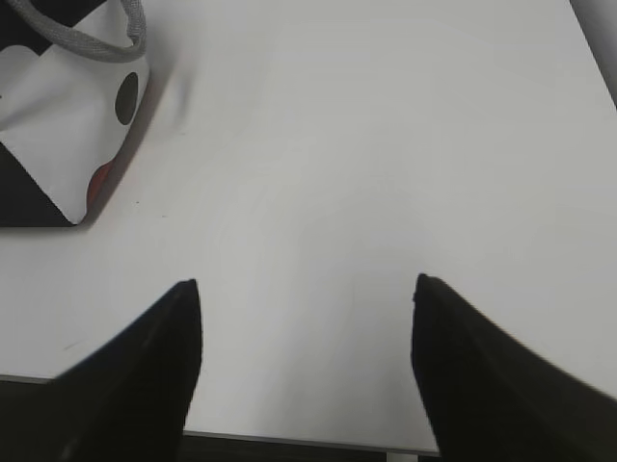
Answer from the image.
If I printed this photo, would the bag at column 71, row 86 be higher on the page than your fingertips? Yes.
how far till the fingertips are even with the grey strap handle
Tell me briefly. The grey strap handle: 255 mm.
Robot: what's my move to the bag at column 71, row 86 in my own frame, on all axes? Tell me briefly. Go 171 mm to the left, 12 mm up and 271 mm forward.
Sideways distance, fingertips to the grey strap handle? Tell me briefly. It's 156 mm to the left.
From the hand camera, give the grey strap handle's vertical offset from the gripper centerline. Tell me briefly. Shift 45 mm up to line up.
